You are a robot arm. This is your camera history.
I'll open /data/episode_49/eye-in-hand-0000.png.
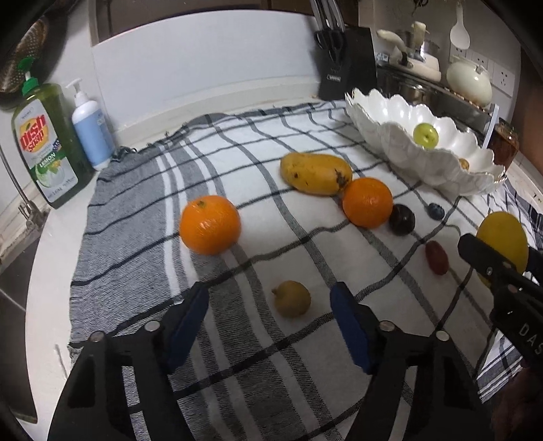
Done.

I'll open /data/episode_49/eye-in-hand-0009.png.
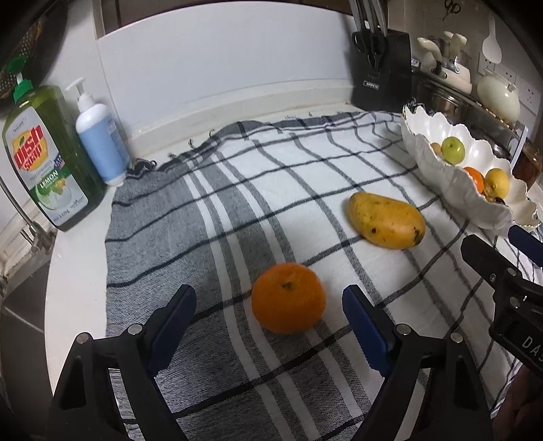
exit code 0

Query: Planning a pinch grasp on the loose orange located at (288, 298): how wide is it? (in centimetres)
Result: That'd be about 4.6 cm.
